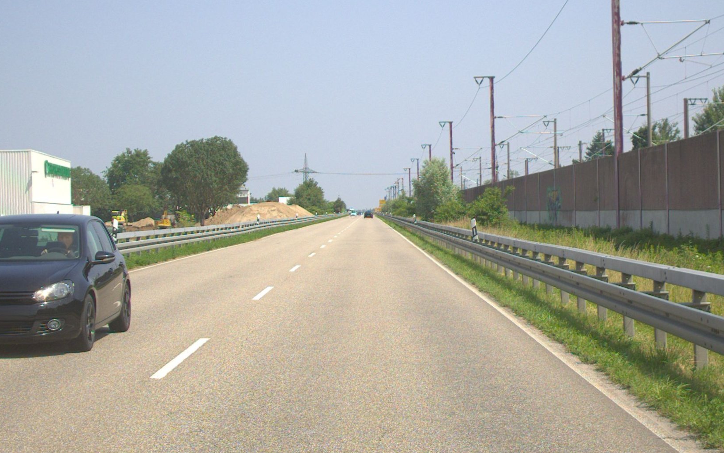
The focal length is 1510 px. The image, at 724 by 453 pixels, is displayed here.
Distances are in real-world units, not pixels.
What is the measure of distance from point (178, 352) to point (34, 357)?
4.86ft

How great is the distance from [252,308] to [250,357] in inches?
290

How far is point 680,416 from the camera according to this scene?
10998 mm

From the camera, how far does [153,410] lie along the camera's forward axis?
11389 millimetres

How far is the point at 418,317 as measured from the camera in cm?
2104

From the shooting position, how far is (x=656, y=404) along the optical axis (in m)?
11.7

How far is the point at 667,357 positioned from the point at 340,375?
3113 millimetres

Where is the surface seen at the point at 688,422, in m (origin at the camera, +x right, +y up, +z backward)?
(2.30, -1.37, -10.63)

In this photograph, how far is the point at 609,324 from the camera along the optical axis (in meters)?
19.4

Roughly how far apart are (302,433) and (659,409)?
2926 millimetres

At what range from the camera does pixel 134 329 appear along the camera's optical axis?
18.7 metres

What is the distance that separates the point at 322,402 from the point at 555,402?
1.87 m

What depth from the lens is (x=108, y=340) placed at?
1736cm

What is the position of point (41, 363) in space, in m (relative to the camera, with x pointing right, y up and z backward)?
(-3.14, -1.33, -14.85)

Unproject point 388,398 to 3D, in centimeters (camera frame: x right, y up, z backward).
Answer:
(22, -139, -1229)

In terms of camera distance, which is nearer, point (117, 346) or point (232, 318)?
point (117, 346)

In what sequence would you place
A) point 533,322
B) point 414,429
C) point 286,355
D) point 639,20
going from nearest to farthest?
1. point 414,429
2. point 286,355
3. point 533,322
4. point 639,20

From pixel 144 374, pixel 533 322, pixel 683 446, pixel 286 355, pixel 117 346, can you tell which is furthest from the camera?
pixel 533 322

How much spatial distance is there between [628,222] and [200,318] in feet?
138

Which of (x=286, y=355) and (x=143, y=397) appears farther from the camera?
(x=286, y=355)

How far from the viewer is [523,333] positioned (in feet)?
61.2

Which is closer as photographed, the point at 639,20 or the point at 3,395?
the point at 3,395

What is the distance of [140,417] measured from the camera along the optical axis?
11.1 meters
